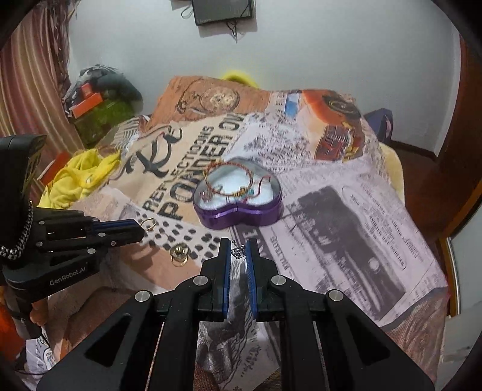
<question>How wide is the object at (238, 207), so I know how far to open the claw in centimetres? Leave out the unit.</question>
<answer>10.1</answer>
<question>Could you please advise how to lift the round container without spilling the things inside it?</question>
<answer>Keep it level and upright</answer>
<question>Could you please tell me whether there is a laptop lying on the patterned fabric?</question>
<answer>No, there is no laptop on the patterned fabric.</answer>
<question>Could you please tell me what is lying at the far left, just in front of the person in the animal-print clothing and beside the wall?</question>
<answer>A bright yellow cloth-like item</answer>
